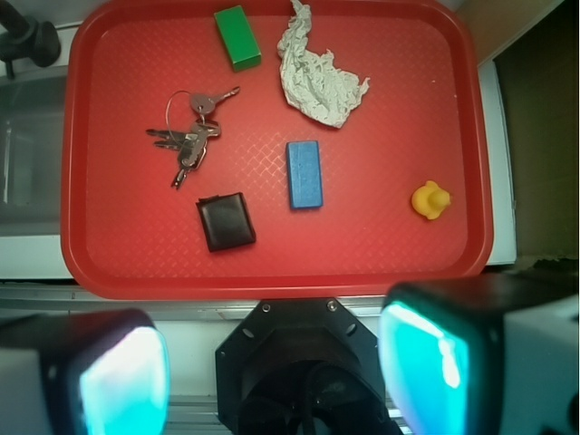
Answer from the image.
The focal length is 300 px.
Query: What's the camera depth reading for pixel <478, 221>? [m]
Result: 0.284 meters.
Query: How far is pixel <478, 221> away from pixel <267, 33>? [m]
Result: 0.285 meters.
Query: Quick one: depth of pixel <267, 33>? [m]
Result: 0.301 meters.
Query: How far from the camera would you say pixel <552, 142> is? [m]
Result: 0.252 meters.
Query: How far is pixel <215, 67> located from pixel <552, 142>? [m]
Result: 0.333 meters.
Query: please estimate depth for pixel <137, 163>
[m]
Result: 0.295 meters.
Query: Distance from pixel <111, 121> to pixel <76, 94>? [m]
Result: 0.042 meters.
